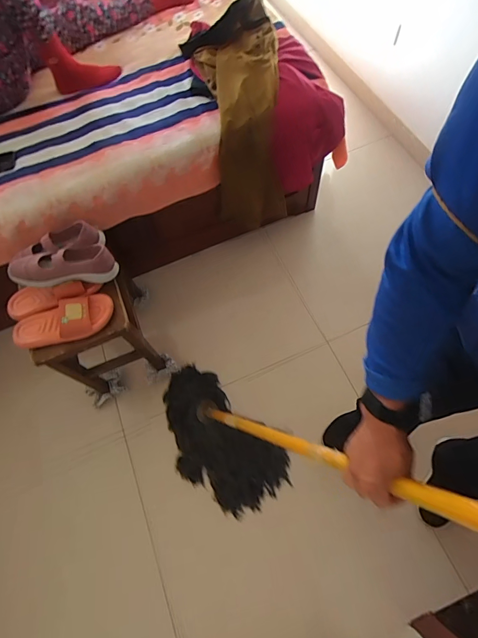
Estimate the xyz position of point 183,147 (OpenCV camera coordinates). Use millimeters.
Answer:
(-168, -515, 1036)

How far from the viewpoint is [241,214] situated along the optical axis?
1.372 meters

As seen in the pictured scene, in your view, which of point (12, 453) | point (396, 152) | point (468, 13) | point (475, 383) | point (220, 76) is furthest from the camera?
point (396, 152)

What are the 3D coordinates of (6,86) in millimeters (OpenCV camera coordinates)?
(-755, -755, 1092)

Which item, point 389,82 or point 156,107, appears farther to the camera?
point 389,82

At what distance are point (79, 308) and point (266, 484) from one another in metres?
0.772

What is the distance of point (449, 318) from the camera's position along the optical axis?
41.4 cm

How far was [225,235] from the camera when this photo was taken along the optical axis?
1.501m

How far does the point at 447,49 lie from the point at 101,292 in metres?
1.685

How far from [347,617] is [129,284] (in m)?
1.289

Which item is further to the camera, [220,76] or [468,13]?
[468,13]

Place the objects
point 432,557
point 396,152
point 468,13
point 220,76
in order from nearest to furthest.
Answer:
point 220,76 < point 432,557 < point 468,13 < point 396,152

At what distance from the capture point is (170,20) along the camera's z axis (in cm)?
123.5

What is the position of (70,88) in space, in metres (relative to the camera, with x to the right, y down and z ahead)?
(-0.602, -0.824, 1.211)

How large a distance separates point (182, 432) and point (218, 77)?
3.579ft

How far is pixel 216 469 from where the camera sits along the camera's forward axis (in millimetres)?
1195

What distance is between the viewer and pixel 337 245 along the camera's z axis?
79.24 inches

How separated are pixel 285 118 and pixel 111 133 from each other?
0.541m

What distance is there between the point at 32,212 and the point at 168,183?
408 millimetres

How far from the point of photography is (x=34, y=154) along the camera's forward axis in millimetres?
1089

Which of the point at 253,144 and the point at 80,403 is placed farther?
the point at 80,403

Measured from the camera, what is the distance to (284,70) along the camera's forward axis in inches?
41.20

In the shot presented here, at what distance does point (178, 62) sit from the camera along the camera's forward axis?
1.122m
